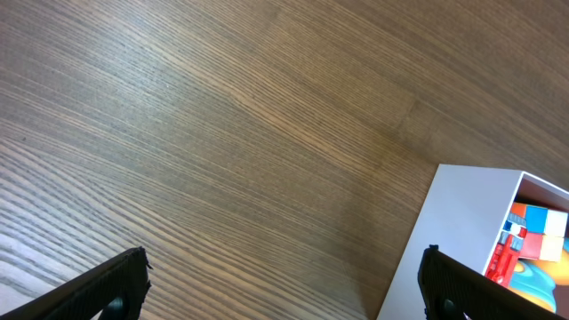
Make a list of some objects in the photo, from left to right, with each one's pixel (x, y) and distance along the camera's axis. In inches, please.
1. white box: [464, 212]; 9.8 in
2. colorful toy cube: [546, 228]; 10.4 in

